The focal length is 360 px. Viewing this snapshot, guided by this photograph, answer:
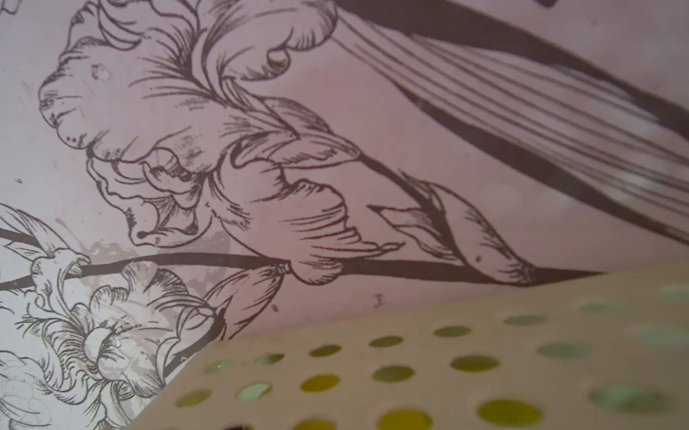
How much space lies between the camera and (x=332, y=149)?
4.04 inches

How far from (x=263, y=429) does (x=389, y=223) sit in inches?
2.41

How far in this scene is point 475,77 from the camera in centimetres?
10.1

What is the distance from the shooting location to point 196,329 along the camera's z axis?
4.31 inches

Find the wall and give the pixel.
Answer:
[413, 320]

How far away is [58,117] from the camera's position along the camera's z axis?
10.1cm

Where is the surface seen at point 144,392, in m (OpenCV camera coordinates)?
(-0.071, 0.059, 0.112)

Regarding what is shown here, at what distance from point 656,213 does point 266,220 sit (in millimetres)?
96

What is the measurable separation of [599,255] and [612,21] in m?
0.05

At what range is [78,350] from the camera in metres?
0.11

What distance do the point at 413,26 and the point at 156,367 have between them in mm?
124

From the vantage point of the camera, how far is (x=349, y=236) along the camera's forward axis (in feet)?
0.35

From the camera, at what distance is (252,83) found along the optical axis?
3.95 inches

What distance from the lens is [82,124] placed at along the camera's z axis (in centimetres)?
10.1

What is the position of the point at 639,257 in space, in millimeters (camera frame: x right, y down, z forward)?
(70, 11, 106)
